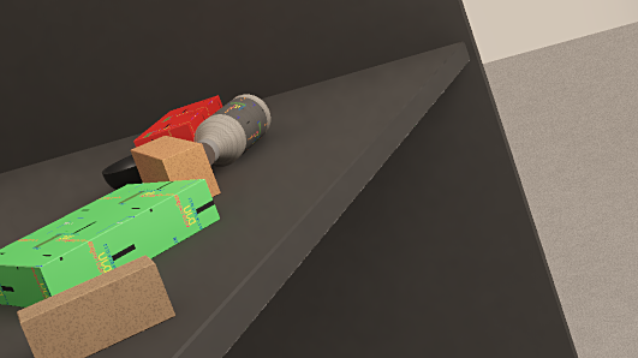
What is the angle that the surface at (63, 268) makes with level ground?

90°

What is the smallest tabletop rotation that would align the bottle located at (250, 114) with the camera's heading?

21°

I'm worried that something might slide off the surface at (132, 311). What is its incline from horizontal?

90°

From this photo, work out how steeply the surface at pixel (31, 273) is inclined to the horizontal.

88°

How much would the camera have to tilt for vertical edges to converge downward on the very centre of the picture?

76°

